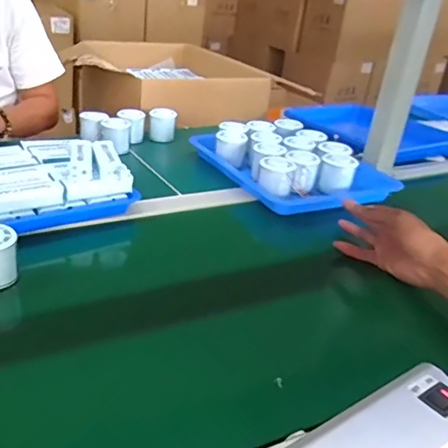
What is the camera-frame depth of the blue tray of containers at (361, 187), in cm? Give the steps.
Edges: (189, 143), (404, 186)
Real size across the view ≈ 38.9 cm
Size in pixels = √((404 - 189)² + (186 - 143)²) = 219 px
Focal length ≈ 490 px
Depth = focal length × real size / size in pixels = 490 × 38.9 / 219 = 87.0 cm
